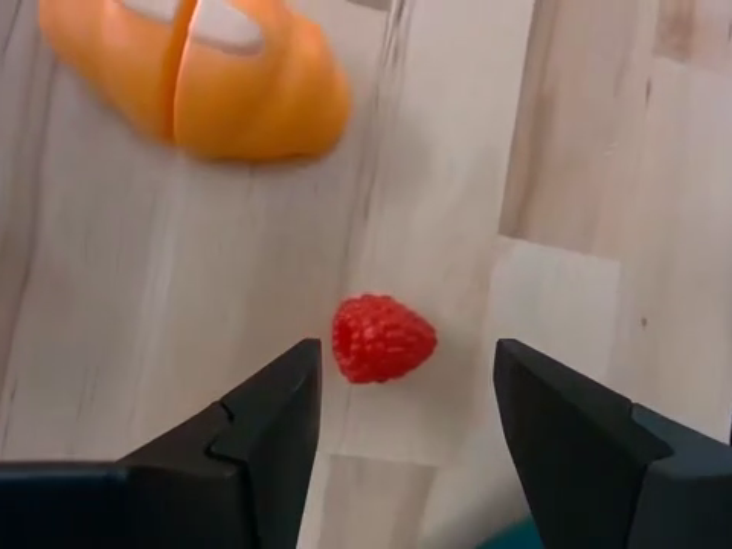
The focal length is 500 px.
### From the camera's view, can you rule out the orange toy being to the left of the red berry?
no

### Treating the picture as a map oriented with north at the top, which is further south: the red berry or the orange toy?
the red berry

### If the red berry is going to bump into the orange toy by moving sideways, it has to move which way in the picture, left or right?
left

